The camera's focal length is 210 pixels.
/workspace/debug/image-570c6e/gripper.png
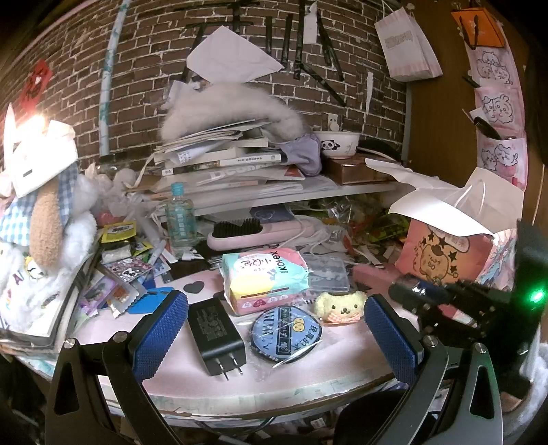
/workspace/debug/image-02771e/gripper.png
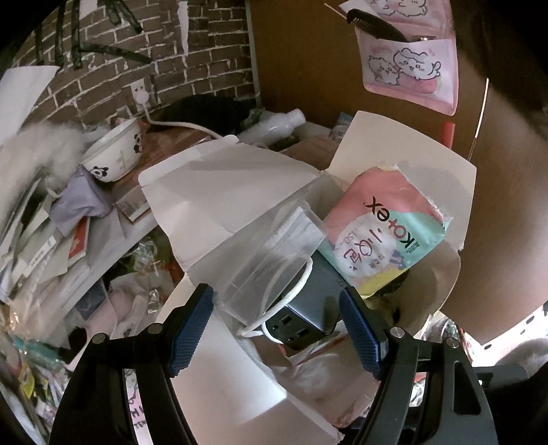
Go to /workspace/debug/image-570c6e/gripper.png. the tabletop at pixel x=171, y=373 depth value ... 5.9 inches
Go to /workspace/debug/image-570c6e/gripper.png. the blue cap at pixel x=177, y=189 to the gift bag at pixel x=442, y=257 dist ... 16.0 inches
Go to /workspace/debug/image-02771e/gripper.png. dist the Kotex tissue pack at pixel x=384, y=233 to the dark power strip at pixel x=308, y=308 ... 2.6 inches
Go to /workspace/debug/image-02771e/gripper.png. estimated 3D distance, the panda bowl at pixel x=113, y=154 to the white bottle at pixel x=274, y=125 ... 11.6 inches
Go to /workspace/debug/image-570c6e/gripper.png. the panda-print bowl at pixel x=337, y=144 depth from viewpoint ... 16.3 inches
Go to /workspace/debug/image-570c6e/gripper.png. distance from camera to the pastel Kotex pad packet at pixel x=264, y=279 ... 8.4 inches
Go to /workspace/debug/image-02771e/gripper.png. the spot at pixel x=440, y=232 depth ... 3.7 inches
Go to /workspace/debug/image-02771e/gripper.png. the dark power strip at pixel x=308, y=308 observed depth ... 4.6 inches
